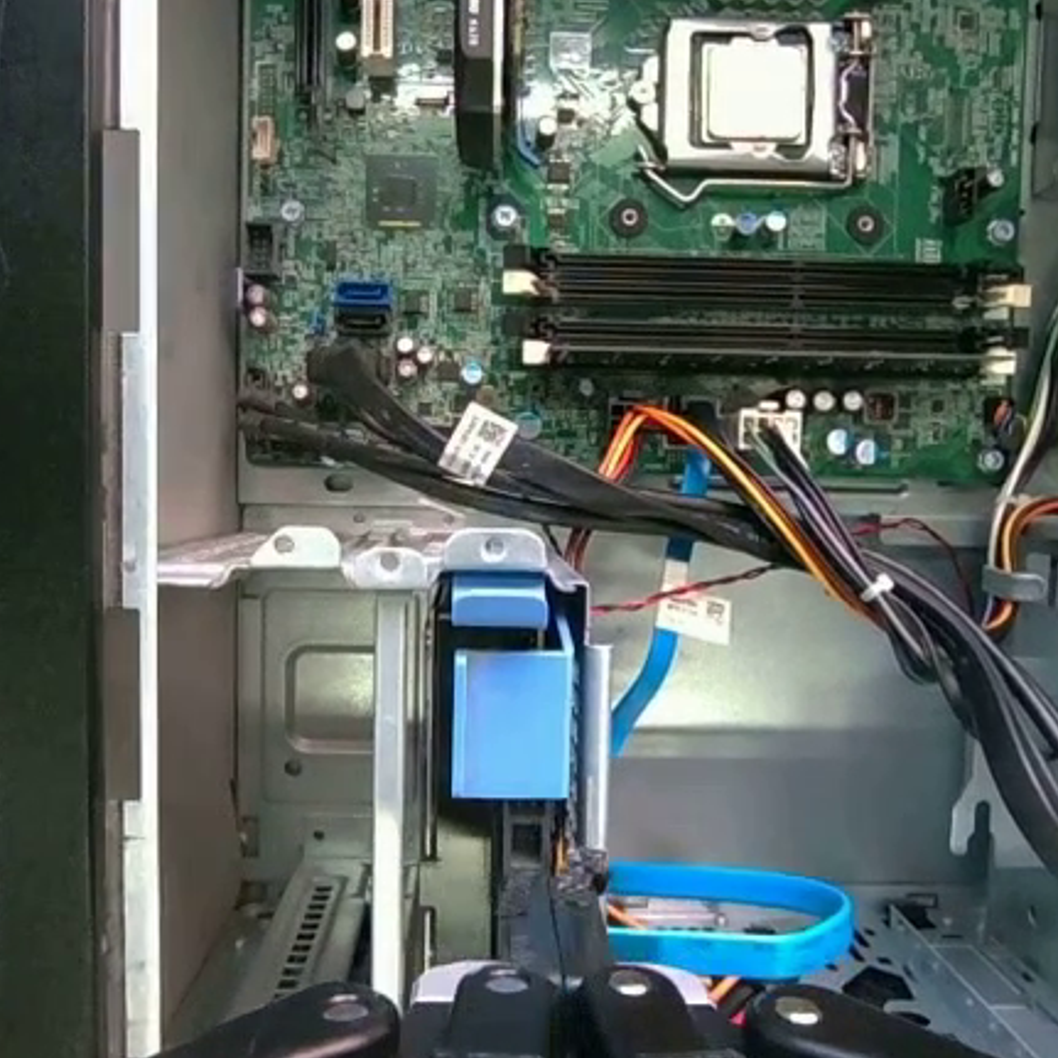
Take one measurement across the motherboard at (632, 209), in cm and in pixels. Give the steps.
Physical size: about 24.2 cm
Edges: (246, 209), (1019, 209)
Size in pixels = 1019 - 246 = 773 px
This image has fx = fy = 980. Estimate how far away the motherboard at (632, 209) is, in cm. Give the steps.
Depth = focal length * physical size / size in pixels = 980 * 24.2 / 773 = 30.7 cm
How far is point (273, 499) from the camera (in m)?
0.31
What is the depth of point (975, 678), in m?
0.24
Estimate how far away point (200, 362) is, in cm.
26.0
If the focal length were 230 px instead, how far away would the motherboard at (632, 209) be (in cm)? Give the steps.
Depth = focal length * physical size / size in pixels = 230 * 24.2 / 773 = 7.2 cm
